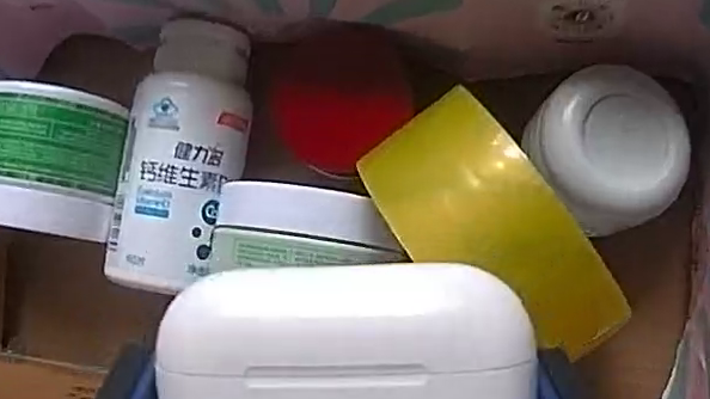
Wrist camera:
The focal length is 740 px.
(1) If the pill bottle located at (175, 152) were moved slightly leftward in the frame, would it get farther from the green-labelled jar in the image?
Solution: no
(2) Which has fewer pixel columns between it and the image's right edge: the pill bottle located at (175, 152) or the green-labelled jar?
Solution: the pill bottle
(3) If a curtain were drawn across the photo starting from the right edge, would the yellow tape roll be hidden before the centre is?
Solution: yes
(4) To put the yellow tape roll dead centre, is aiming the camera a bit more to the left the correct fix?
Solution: no
